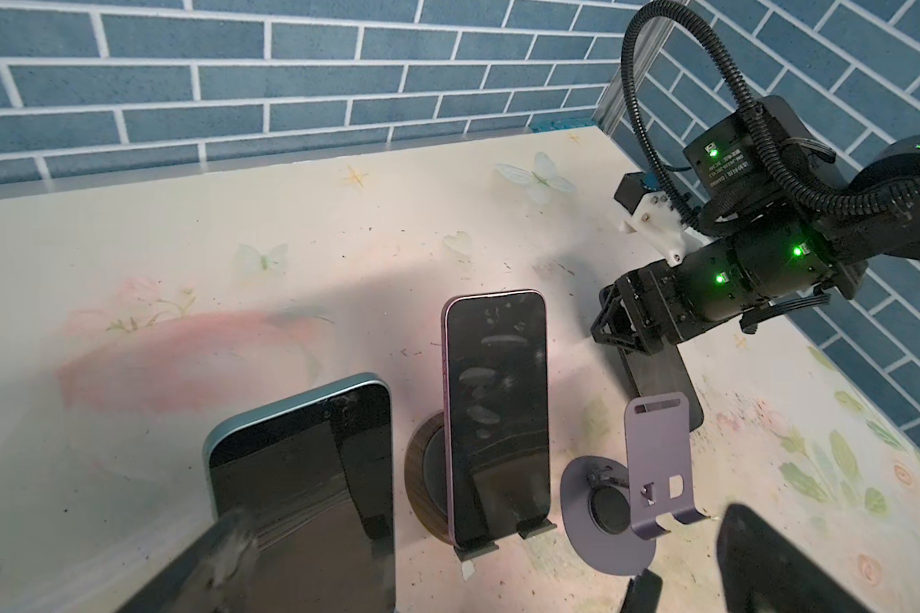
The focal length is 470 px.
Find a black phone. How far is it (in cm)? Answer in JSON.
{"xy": [494, 329], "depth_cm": 28.4}
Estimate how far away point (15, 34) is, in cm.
33.0
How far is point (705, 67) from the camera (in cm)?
69.9
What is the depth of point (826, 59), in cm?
58.3
